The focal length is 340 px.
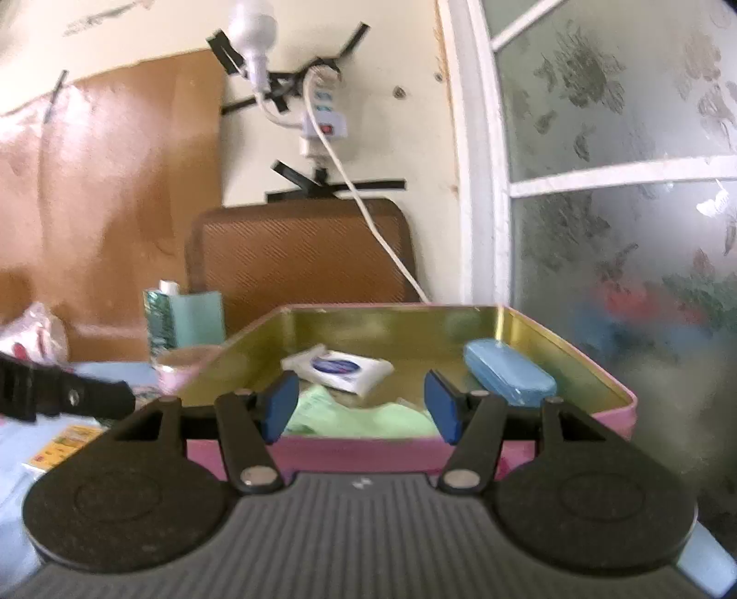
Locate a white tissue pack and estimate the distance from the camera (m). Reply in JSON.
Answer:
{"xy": [339, 367], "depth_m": 0.342}

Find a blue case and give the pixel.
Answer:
[509,378]

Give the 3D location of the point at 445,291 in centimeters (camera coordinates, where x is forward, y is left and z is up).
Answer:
(56.1, -14.6, 0.3)

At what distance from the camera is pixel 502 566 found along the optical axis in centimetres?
3.4

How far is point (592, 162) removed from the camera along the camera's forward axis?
1.006 feet

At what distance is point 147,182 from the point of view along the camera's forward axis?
0.429 metres

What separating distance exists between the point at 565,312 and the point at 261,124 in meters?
0.517

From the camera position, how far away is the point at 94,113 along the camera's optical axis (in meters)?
0.380

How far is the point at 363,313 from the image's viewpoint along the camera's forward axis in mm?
419

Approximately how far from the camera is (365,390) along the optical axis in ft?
1.042

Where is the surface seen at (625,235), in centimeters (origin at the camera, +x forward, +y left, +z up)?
(28.5, -29.1, 6.4)

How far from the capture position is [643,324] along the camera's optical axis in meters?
0.276

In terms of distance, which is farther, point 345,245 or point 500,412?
point 345,245

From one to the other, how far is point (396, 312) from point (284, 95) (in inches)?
14.48

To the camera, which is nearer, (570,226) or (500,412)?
(500,412)

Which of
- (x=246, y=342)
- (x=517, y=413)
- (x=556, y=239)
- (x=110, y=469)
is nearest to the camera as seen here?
(x=110, y=469)

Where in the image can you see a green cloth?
(359, 419)

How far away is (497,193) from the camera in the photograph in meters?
0.491

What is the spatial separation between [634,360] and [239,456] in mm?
408

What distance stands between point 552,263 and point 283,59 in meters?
0.515
